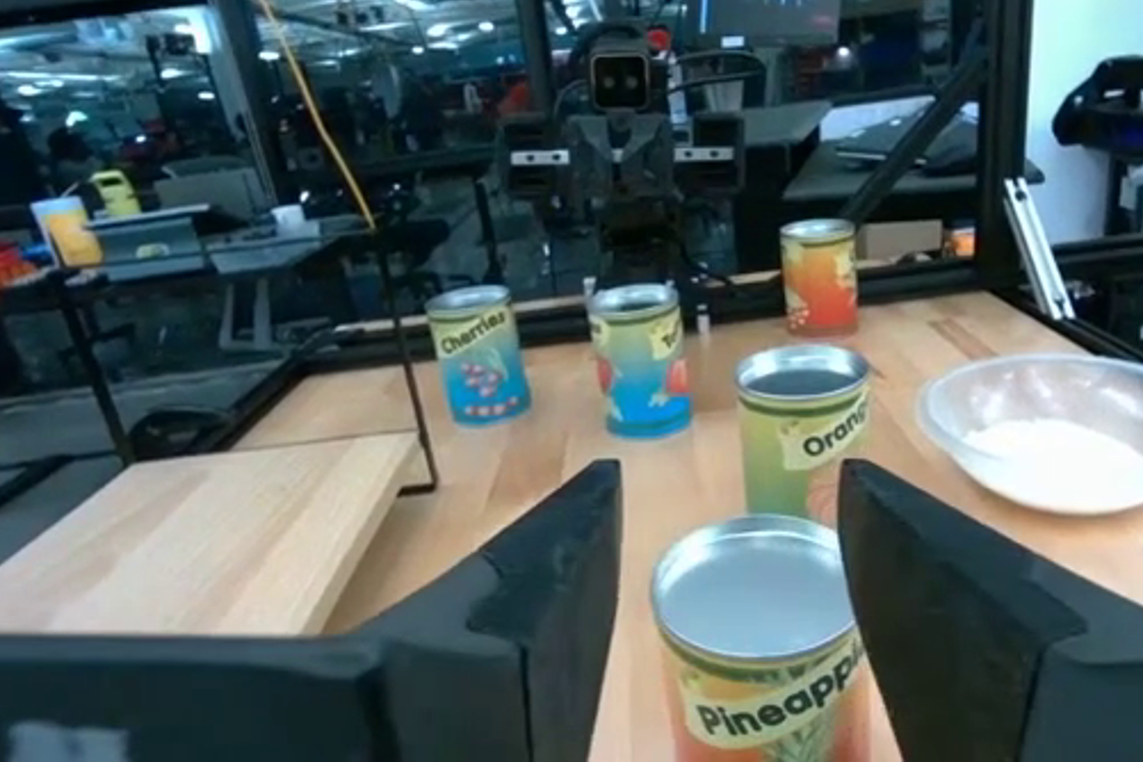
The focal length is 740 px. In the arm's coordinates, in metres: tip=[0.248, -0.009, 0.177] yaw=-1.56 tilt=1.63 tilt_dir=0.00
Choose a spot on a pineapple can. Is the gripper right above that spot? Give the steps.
Pineapple can: pixel (765, 623)
Going straight down, the gripper lands: below the picture
Offset right in the picture ≈ 0.011 m
Offset up in the picture ≈ 0.077 m
Picture right, in the arm's axes = (cos(yaw), sin(yaw)) = (cos(-1.56), sin(-1.56)) = (0.011, -1.000)
Picture up, in the arm's axes = (-sin(yaw), cos(yaw)) = (1.000, 0.011)
Move = offset right · picture right + offset up · picture up = 0.011 · (0.011, -1.000) + 0.077 · (1.000, 0.011) = (0.077, -0.010) m
Target = tip + move = (0.248, -0.009) + (0.077, -0.010) = (0.325, -0.019) m
Length of the move = √(0.077² + (-0.010)²) = 0.078 m
Lined up (within 0.02 m)? 0.078 ≥ 0.02, so no
